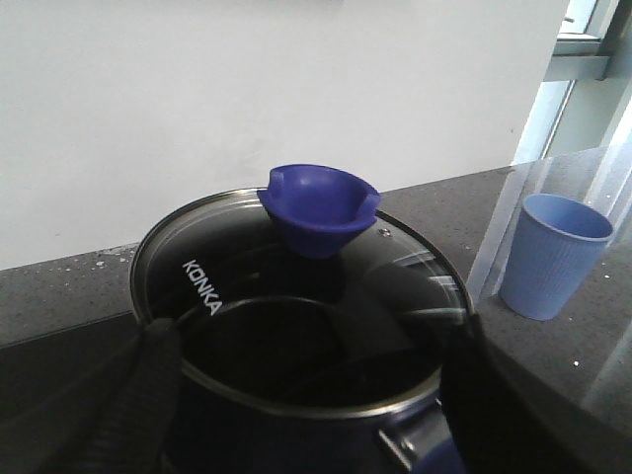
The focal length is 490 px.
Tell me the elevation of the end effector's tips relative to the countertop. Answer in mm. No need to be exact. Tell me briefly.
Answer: The tips are 216 millimeters up.
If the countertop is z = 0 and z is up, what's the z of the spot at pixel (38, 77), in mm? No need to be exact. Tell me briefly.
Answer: It's 166 millimeters up.
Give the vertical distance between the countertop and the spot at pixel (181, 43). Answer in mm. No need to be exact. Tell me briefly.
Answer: It's 193 millimeters up.
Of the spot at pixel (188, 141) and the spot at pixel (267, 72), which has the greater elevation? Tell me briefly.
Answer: The spot at pixel (267, 72) is higher.
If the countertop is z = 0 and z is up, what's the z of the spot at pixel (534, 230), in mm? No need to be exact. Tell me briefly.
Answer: Its height is 94 millimeters.
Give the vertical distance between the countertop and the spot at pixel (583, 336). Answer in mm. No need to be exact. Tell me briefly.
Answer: It's 0 millimeters up.
